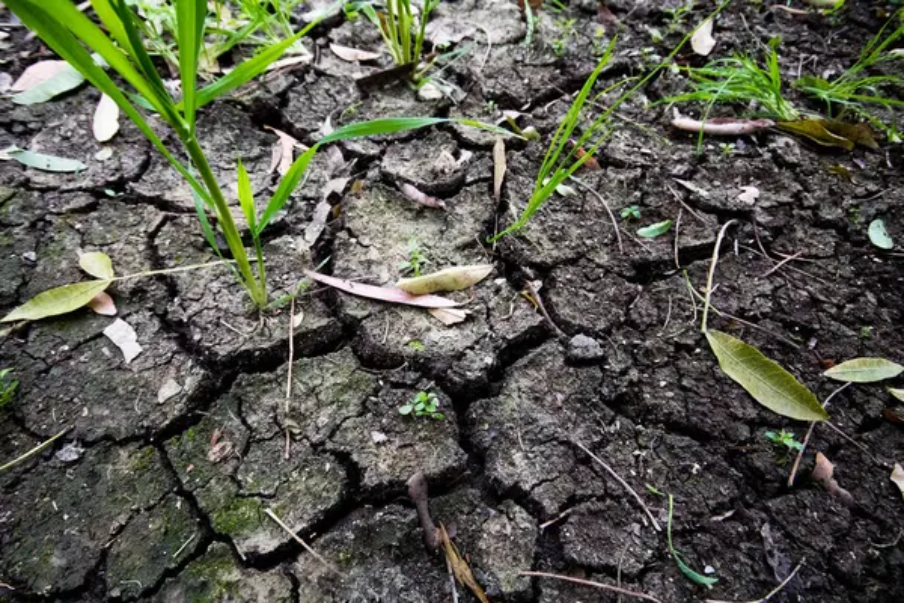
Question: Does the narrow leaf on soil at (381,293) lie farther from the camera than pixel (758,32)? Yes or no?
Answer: no

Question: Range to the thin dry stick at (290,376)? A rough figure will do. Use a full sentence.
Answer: Measured from the camera, the thin dry stick at (290,376) is 43 centimeters away.

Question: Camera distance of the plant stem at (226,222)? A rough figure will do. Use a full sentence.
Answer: The plant stem at (226,222) lies at roughly 41 centimeters from the camera.

